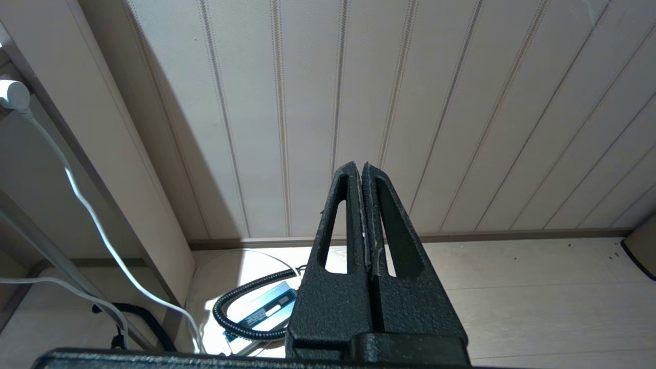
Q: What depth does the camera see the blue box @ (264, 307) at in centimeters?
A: about 87.9 cm
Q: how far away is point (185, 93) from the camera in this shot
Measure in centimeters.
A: about 68.1 cm
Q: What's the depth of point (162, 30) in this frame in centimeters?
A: about 58.9 cm
